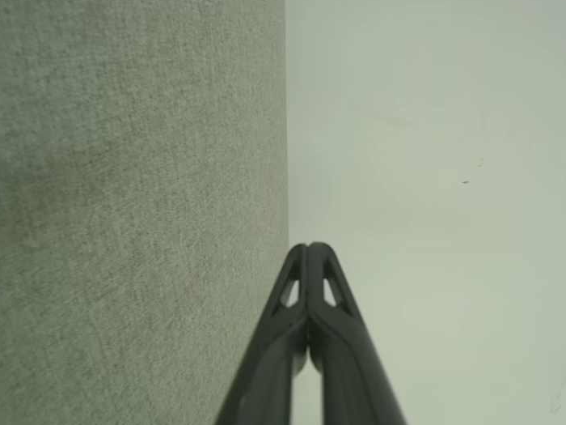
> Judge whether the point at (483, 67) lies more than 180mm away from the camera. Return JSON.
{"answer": true}
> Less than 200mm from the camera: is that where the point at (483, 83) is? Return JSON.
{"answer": false}
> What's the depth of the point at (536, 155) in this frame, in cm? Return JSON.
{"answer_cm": 42.3}
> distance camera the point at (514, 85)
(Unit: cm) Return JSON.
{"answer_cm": 42.5}
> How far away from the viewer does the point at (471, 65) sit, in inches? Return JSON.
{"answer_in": 16.7}
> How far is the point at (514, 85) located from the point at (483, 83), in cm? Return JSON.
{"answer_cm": 3.5}
